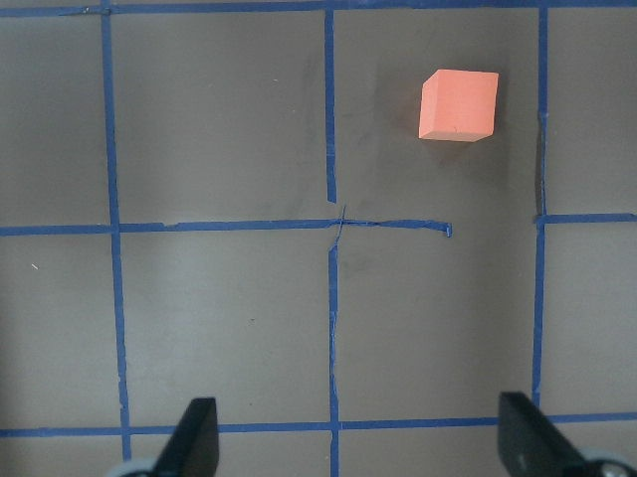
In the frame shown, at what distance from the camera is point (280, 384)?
53.7cm

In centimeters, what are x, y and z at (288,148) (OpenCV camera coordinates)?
(-3.5, -10.2, 51.3)

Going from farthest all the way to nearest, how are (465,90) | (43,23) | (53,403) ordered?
(53,403) → (43,23) → (465,90)

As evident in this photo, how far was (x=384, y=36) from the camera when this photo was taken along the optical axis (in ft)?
1.653

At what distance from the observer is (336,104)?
51.0 cm

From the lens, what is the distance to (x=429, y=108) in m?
0.474

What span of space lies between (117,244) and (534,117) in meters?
0.488

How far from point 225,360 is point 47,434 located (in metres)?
0.230

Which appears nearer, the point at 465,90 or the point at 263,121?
the point at 465,90

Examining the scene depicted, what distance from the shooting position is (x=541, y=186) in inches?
20.45

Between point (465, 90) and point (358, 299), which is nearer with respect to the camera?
point (465, 90)

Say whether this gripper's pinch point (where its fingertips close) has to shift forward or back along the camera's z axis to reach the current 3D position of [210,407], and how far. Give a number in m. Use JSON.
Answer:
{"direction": "back", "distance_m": 0.020}

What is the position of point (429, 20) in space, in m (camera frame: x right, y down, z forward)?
(0.120, -0.240, 0.503)

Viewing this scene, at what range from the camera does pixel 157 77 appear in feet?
1.656

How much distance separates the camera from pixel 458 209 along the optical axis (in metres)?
0.522

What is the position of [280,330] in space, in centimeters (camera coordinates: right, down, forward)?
(-4.6, 10.4, 53.2)

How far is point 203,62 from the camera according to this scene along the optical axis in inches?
19.84

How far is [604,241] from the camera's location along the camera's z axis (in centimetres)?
52.7

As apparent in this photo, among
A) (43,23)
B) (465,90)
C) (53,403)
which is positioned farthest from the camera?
(53,403)

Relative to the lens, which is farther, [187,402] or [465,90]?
[187,402]

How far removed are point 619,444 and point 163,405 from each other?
0.544 meters

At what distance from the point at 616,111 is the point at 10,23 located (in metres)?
0.674

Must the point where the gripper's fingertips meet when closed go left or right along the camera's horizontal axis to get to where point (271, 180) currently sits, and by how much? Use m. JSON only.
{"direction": "left", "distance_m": 0.066}

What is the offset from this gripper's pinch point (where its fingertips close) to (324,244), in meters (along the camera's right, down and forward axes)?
(-0.006, -0.052, 0.363)

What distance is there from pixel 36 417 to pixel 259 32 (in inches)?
20.13

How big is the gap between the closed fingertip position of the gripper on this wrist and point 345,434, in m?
0.421

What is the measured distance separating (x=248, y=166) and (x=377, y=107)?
0.157m
